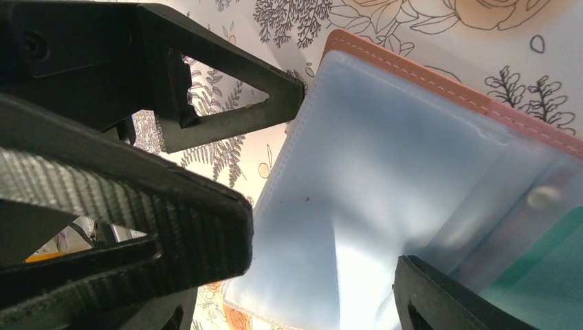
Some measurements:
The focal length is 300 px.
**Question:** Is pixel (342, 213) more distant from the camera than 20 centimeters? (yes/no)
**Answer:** No.

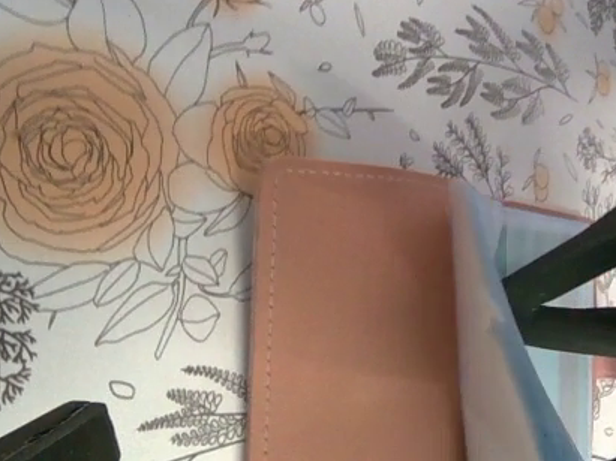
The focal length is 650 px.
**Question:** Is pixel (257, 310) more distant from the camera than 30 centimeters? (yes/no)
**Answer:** No.

